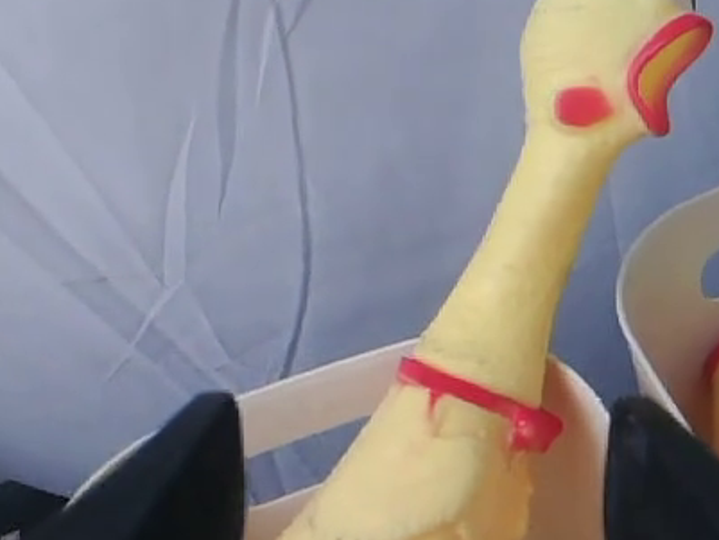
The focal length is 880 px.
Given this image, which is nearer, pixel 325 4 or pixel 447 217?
pixel 325 4

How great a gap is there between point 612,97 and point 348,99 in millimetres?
196

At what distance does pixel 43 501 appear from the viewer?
0.730m

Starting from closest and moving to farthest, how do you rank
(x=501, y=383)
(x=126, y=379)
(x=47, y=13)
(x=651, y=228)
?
1. (x=501, y=383)
2. (x=651, y=228)
3. (x=47, y=13)
4. (x=126, y=379)

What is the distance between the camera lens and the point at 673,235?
1.030ft

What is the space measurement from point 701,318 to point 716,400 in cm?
3.1

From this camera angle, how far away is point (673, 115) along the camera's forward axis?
0.471 metres

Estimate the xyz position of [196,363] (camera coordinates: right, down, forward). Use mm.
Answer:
(-94, 54, 525)

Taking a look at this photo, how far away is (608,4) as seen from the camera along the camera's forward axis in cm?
24.4

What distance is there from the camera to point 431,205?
18.80 inches

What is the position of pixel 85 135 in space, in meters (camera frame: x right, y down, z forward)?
(-0.124, -0.062, 0.411)

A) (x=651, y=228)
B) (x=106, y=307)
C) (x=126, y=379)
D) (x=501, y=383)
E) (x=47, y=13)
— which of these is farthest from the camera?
(x=126, y=379)

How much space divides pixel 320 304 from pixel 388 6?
183 millimetres

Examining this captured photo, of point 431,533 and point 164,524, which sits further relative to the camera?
point 431,533

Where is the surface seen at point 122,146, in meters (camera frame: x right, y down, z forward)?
(-0.110, -0.058, 0.418)

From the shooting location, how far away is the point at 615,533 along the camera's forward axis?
11.3 centimetres

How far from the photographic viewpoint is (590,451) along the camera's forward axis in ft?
0.913

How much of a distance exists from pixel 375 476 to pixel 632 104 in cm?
12.8

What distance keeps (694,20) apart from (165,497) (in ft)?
0.689

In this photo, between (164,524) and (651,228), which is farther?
(651,228)

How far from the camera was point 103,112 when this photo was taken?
0.404 metres

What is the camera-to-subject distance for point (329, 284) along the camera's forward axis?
19.73 inches

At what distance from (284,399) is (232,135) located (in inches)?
6.69
